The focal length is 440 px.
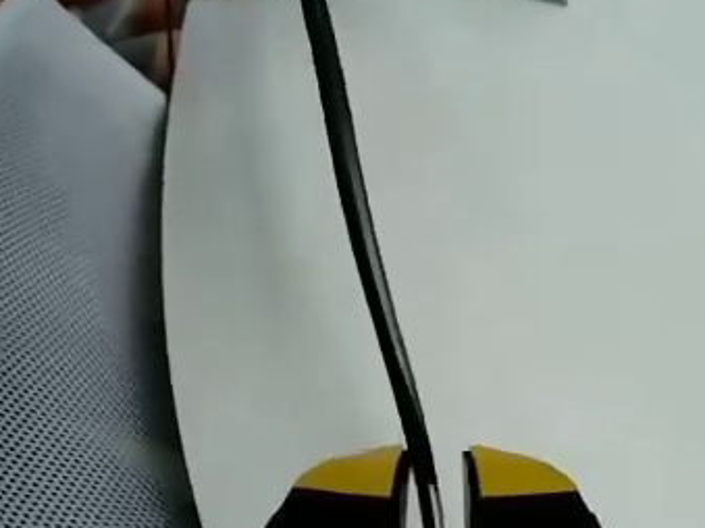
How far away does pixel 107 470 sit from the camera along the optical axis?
15.2 cm

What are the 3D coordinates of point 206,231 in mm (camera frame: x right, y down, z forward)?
(-83, -17, 240)

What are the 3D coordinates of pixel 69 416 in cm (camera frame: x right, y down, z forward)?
(-12.4, 6.6, 15.4)

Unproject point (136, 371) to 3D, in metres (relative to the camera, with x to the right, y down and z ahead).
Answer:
(-0.116, 0.057, 0.210)

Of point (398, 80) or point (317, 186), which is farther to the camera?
point (398, 80)

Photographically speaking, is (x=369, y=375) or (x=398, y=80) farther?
(x=398, y=80)

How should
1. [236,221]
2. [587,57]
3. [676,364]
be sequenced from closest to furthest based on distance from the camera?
[676,364]
[236,221]
[587,57]

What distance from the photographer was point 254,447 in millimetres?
174

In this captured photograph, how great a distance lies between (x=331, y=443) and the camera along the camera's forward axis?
169 millimetres

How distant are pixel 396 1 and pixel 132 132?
0.255 m

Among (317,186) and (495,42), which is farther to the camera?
(495,42)

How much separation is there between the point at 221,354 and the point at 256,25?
1.033ft

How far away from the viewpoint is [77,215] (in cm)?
23.1

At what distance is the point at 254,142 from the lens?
272 millimetres

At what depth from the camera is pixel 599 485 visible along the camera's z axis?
5.37 inches

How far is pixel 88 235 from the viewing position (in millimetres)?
231

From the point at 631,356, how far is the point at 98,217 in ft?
0.982

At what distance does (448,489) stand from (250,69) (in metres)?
0.319

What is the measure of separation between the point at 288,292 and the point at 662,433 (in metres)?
0.180

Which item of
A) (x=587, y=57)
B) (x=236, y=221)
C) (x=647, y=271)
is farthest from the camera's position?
(x=587, y=57)

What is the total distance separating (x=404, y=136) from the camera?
250 millimetres

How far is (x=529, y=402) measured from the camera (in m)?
0.161

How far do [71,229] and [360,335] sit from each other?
0.591 feet
